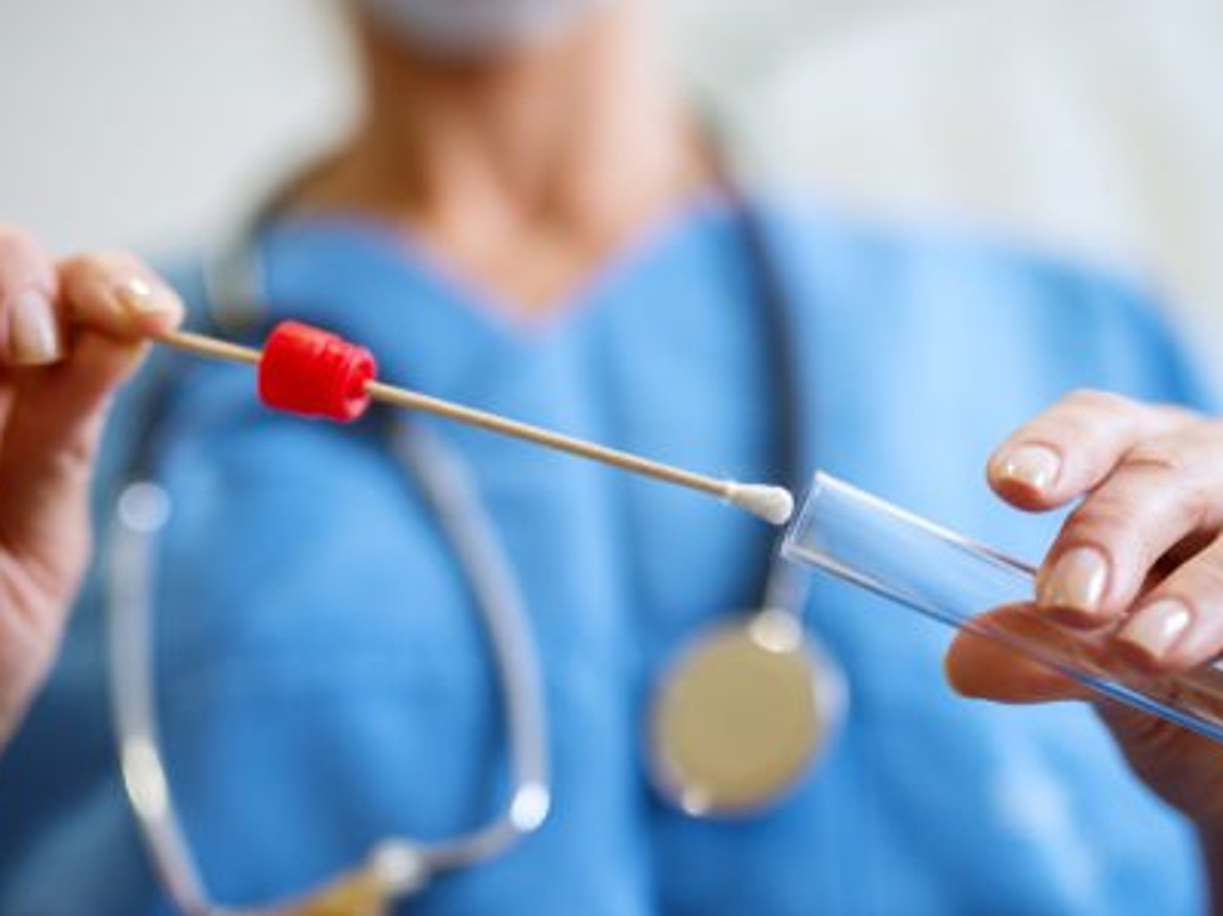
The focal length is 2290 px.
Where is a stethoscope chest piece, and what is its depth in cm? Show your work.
Position in the image: (743, 715)
Edge pixels: (675, 804), (807, 632)
Size in the image = √((807 - 675)² + (804 - 632)²) = 217 px
Real size ≈ 5.2 cm
Distance = focal length · real size / size in the image = 2290 · 5.2 / 217 = 54.9 cm
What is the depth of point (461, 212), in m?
0.682
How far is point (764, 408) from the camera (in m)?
0.613
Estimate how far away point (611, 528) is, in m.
0.596
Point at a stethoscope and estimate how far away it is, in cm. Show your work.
Position in the image: (691, 724)
Edge pixels: (108, 669), (819, 651)
Size in the image = √((819 - 108)² + (669 - 651)²) = 711 px
Real size ≈ 17.2 cm
Distance = focal length · real size / size in the image = 2290 · 17.2 / 711 = 55.4 cm
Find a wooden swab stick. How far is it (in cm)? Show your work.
Position in the image: (522, 430)
Edge pixels: (154, 338), (792, 510)
Size in the image = √((792 - 154)² + (510 - 338)²) = 661 px
Real size ≈ 12.0 cm
Distance = focal length · real size / size in the image = 2290 · 12.0 / 661 = 41.6 cm
